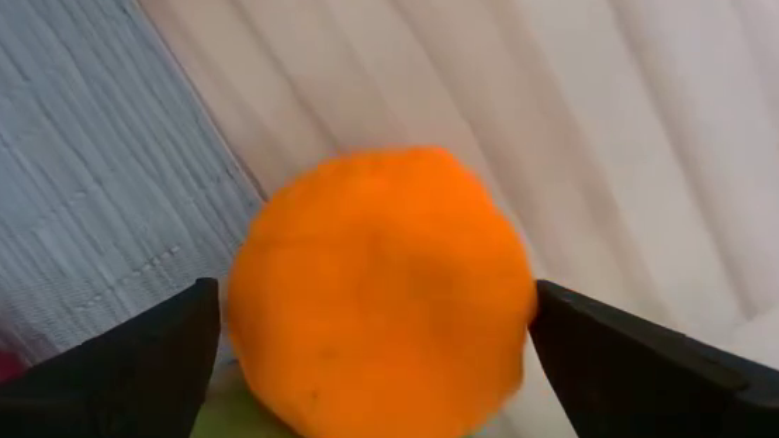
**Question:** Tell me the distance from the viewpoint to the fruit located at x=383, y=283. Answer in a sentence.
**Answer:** In this image, the depth of the fruit located at x=383, y=283 is roughly 92 millimeters.

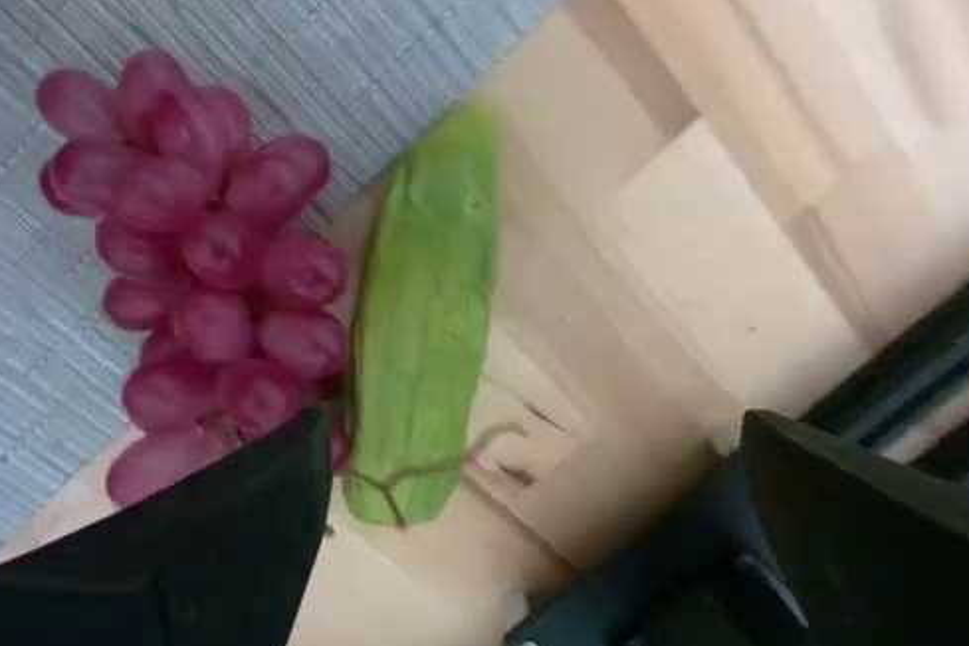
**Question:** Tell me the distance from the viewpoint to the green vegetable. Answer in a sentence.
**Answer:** In this image, the depth of the green vegetable is roughly 170 millimeters.

